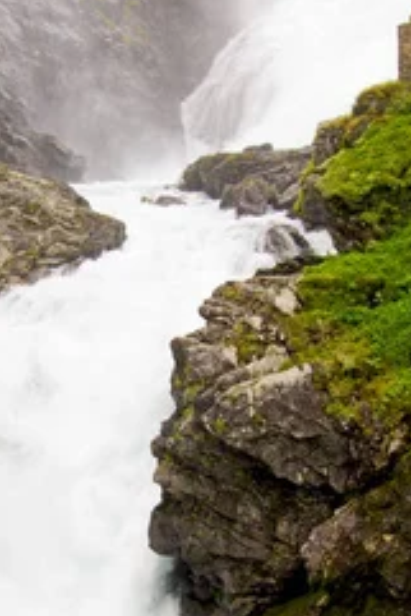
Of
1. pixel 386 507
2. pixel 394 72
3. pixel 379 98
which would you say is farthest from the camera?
pixel 394 72

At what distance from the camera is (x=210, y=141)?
4294cm

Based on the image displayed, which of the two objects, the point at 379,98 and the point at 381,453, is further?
the point at 379,98

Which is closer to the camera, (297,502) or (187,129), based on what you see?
(297,502)

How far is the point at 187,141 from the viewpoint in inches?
1750

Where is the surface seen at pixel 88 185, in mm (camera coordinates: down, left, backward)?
(-4468, 4366, -35777)

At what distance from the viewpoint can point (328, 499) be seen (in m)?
13.3

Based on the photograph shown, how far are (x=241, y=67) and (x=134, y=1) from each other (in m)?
8.55

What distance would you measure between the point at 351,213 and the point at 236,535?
6.78m

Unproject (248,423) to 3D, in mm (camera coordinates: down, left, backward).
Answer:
(1650, -609, -13713)

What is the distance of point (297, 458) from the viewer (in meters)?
13.3

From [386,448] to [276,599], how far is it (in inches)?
105

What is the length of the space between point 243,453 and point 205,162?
20431 mm

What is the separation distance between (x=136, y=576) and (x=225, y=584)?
2899mm

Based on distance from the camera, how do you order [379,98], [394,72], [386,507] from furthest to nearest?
[394,72], [379,98], [386,507]

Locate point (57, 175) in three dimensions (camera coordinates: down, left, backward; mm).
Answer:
(-4673, 5293, -34410)

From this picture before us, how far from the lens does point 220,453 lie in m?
14.0

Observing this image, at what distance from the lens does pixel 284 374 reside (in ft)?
46.1

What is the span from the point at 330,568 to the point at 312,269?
564cm

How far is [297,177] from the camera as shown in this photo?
1144 inches

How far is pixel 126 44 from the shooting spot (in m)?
46.5

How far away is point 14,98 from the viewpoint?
35.6 m
